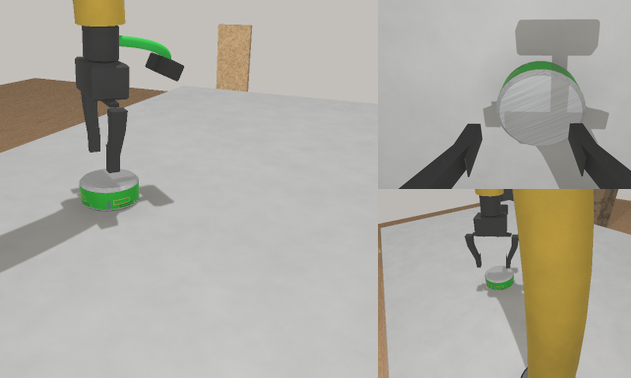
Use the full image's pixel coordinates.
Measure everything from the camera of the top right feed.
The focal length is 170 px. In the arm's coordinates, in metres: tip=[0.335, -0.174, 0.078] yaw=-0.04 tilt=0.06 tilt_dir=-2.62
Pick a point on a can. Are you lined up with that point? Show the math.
Can: pixel (540, 104)
Spot straight below the gripper: (526, 116)
Error right in the picture ≈ 0.011 m
Error up in the picture ≈ 0.013 m
Picture right, in the arm's axes = (cos(yaw), sin(yaw)) = (cos(-0.04), sin(-0.04)) = (0.999, -0.040)
Picture up, in the arm's axes = (-sin(yaw), cos(yaw)) = (0.040, 0.999)
Move = error right * picture right + error up * picture up = 0.011 * (0.999, -0.040) + 0.013 * (0.040, 0.999) = (0.012, 0.013) m
Goal = tip + move = (0.335, -0.174) + (0.012, 0.013) = (0.347, -0.161) m
Distance to move = sqrt(0.012^2 + 0.013^2) = 0.018 m
Lined up (within 0.02 m)? 0.018 < 0.02, so yes
